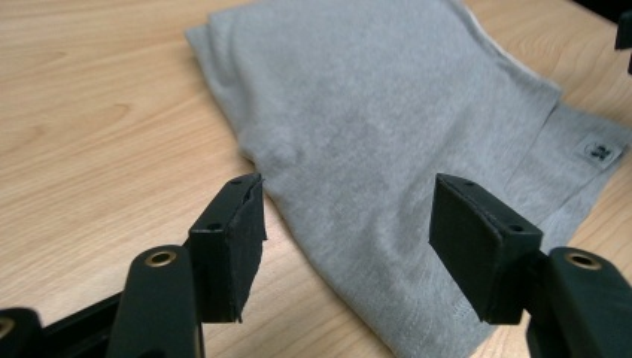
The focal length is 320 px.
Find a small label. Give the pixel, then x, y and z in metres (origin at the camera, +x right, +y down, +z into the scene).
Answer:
(601, 152), at (0.199, -0.019, 0.224)

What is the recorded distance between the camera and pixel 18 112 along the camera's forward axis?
0.174 meters

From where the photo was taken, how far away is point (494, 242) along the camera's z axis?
7.0cm

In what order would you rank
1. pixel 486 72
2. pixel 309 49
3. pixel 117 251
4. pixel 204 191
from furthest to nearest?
pixel 486 72, pixel 309 49, pixel 204 191, pixel 117 251

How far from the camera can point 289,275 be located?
14.7cm

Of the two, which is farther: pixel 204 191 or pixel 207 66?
pixel 207 66

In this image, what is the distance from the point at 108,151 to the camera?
16.9 cm

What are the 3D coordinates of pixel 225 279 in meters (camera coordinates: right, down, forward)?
(-0.020, 0.022, 0.070)

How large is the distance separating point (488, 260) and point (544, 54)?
1.096 ft

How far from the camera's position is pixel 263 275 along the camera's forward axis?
14.5 centimetres

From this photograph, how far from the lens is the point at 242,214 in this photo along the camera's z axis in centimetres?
7.8

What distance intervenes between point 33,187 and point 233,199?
131 millimetres

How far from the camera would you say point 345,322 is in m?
0.139

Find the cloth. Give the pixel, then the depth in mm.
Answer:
(373, 134), 182 mm

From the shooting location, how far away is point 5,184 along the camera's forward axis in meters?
0.149

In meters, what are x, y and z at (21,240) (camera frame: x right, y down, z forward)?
(-0.125, 0.026, 0.136)

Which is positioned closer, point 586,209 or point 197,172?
point 197,172

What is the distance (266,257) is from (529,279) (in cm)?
10.8

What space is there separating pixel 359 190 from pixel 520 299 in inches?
4.05
